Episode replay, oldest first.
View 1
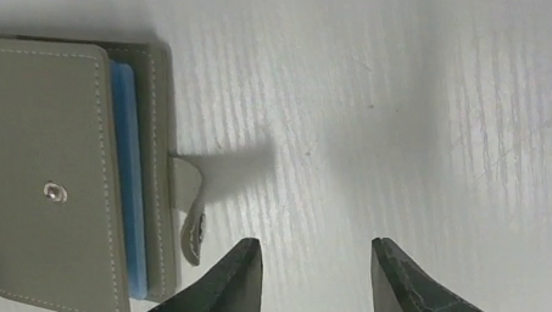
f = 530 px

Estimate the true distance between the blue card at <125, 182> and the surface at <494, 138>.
0.132 m.

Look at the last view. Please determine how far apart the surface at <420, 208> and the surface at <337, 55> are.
0.063 m.

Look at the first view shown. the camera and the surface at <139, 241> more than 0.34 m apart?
No.

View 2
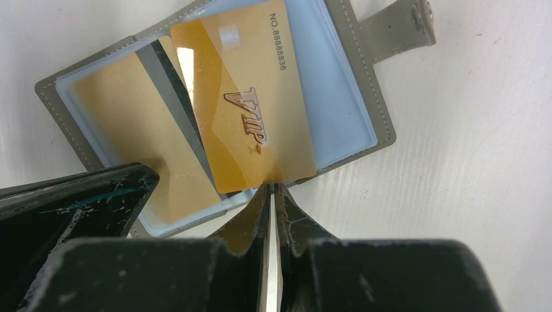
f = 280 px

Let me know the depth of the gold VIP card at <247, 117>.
0.140 m.

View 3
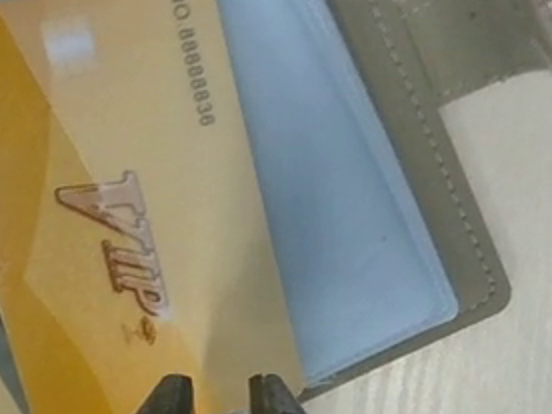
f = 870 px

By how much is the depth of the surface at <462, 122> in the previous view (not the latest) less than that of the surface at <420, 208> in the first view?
0.040 m.

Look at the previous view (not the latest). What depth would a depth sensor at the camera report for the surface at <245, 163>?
0.146 m.

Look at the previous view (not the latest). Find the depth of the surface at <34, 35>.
0.143 m.

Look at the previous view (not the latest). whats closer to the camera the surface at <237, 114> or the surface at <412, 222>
The surface at <237, 114>.

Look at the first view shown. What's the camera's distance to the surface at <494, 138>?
0.176 m.

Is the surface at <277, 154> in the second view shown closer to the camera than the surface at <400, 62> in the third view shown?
Yes.

